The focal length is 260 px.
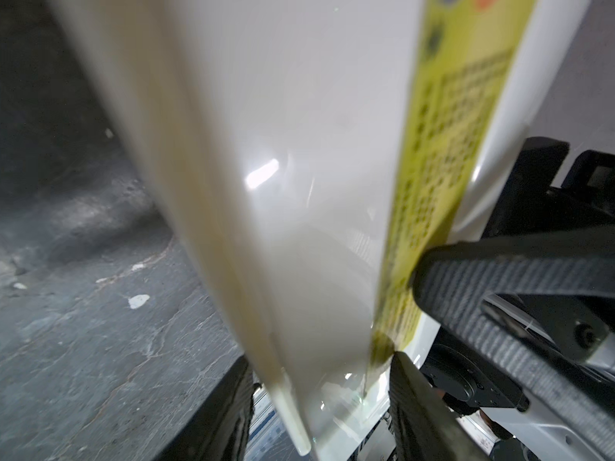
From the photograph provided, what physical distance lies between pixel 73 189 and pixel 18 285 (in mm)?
32

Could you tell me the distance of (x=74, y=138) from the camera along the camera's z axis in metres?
0.074

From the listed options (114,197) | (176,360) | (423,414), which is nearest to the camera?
(423,414)

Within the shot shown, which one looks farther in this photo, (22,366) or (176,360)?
(176,360)

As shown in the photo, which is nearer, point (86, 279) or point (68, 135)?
point (68, 135)

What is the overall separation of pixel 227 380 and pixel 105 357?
2.71 inches

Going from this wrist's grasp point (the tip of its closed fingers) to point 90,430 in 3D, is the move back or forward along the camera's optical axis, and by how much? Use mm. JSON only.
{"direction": "forward", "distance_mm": 29}

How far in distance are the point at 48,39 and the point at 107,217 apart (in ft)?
0.153

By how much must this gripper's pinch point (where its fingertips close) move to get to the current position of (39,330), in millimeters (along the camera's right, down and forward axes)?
(-94, -16, -5)

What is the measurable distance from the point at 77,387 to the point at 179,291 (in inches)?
1.94

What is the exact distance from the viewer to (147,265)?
106 mm

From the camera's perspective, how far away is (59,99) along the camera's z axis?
6.8cm

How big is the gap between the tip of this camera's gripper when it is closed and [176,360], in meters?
0.087

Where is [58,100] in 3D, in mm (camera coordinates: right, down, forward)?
(-64, -31, 68)

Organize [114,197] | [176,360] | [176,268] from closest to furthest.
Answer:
1. [114,197]
2. [176,268]
3. [176,360]

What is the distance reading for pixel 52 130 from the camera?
7.0 cm

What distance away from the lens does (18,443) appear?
107 millimetres

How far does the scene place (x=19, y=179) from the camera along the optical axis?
2.79 inches

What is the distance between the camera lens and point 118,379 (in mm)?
123

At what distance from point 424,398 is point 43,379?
13.1cm

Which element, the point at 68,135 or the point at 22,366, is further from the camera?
the point at 22,366

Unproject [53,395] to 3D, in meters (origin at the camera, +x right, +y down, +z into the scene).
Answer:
(-0.097, 0.059, 0.106)

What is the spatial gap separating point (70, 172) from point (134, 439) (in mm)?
143

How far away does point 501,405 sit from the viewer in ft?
0.667

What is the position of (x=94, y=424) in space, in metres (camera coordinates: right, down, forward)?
(-0.097, 0.083, 0.126)

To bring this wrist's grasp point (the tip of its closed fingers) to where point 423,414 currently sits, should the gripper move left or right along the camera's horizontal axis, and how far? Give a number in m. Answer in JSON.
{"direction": "right", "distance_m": 0.024}

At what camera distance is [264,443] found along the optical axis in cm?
26.3
